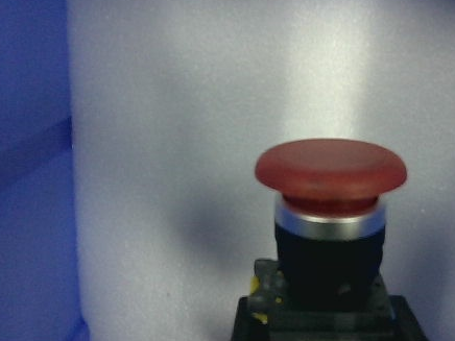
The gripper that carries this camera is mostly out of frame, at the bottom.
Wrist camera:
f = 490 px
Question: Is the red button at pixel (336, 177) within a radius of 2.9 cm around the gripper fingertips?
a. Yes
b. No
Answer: b. No

